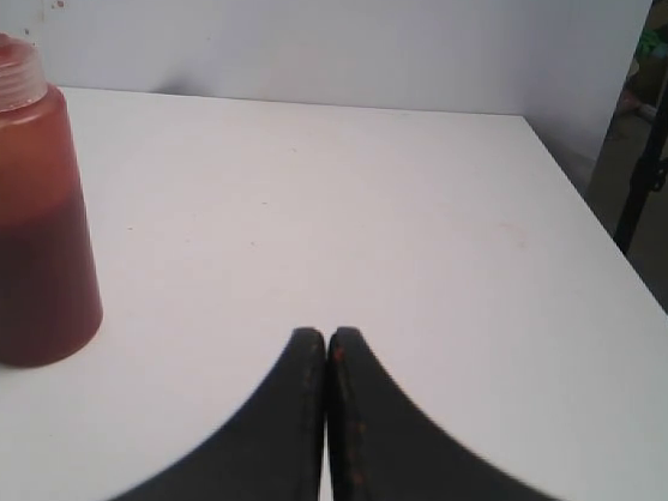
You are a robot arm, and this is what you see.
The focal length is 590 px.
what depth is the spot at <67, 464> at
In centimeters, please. Estimated at 27.7 cm.
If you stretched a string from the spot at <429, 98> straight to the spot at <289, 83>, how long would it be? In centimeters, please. About 16.1 cm apart.
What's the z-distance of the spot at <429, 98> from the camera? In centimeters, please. Close to 67.7 cm.
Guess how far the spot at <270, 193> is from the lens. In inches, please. I'd estimate 19.7 in.
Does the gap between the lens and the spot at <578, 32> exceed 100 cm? Nope.
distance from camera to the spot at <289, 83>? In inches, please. The camera is 26.4 in from the spot at <289, 83>.
